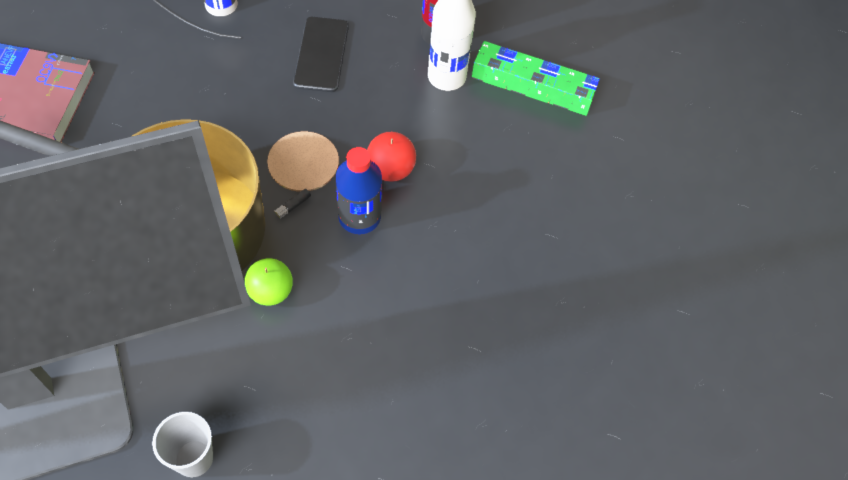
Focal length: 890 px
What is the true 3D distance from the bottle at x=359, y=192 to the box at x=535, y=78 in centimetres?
37 cm

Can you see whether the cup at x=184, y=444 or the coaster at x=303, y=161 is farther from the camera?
The coaster

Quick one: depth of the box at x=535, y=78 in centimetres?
134 cm

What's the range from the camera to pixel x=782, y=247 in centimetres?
126 cm

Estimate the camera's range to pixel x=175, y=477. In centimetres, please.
106 cm

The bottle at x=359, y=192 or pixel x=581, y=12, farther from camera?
Pixel x=581, y=12

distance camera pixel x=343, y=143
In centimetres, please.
131 cm

